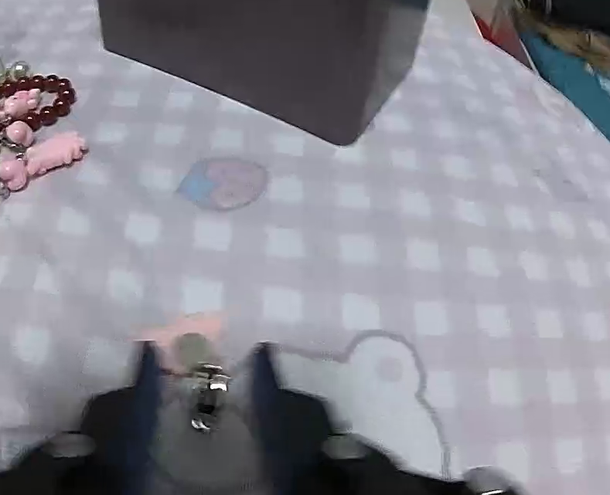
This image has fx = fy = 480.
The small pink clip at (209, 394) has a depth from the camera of 118 mm.
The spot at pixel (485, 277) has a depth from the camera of 163 mm.
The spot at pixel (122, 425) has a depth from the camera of 80 mm.
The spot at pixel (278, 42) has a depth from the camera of 169 mm.
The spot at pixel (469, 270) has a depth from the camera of 163 mm.
